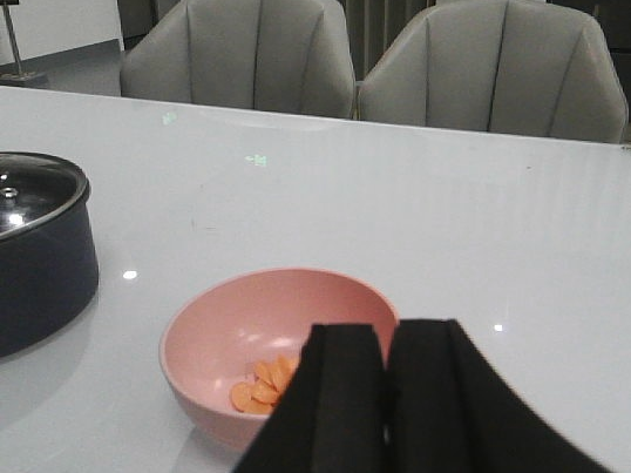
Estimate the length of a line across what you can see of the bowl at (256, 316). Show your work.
Actual size ≈ 13.2 cm
Opposite edges: (178, 400), (361, 282)
Size in pixels = sqrt((361 - 178)^2 + (400 - 282)^2) = 218 px
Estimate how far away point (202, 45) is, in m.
1.213
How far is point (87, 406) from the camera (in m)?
0.353
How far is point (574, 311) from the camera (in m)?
0.457
